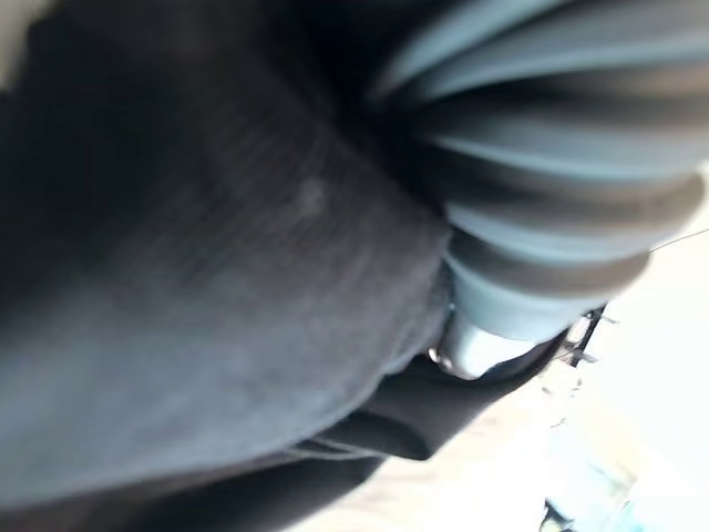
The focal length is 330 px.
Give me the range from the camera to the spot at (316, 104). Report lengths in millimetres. 68 mm
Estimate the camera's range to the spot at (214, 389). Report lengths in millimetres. 78 mm
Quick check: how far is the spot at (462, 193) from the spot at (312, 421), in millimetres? 64 mm
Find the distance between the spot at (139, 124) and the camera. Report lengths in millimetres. 61 mm
